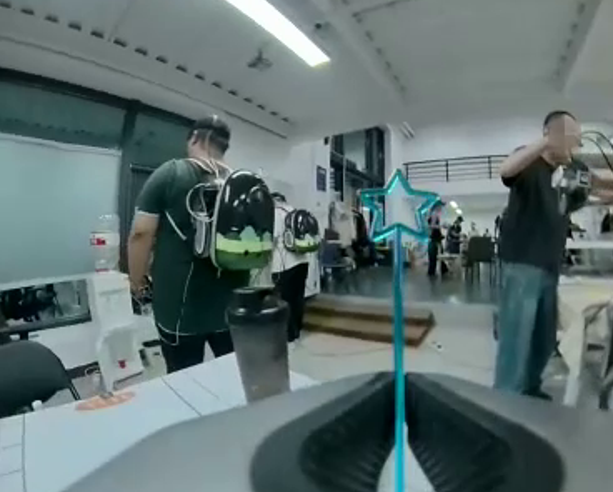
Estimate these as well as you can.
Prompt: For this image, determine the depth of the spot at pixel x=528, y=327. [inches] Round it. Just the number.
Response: 35

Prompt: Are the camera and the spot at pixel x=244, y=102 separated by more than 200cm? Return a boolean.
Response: True

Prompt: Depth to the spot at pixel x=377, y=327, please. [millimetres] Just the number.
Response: 2604

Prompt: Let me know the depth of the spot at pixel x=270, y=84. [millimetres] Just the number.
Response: 2834

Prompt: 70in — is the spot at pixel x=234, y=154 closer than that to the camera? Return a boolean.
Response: False

